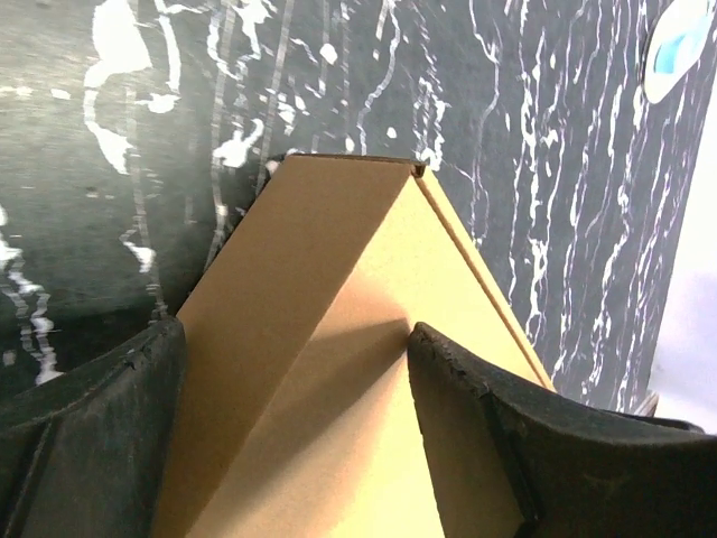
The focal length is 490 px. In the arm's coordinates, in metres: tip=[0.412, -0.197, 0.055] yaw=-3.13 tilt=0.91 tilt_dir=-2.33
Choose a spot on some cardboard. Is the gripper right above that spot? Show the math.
Cardboard: pixel (348, 262)
Where the gripper would land: (294, 331)
Error right in the picture ≈ 0.001 m
Error up in the picture ≈ 0.026 m
Picture right, in the arm's axes = (cos(yaw), sin(yaw)) = (cos(-3.13), sin(-3.13)) = (-1.000, -0.012)
Picture up, in the arm's axes = (-sin(yaw), cos(yaw)) = (0.012, -1.000)
Move = error right * picture right + error up * picture up = 0.001 * (-1.000, -0.012) + 0.026 * (0.012, -1.000) = (-0.001, -0.026) m
Goal = tip + move = (0.412, -0.197) + (-0.001, -0.026) = (0.411, -0.223) m
Distance to move = sqrt((-0.001)^2 + (-0.026)^2) = 0.026 m
Lined up (within 0.02 m)? 0.026 >= 0.02, so no
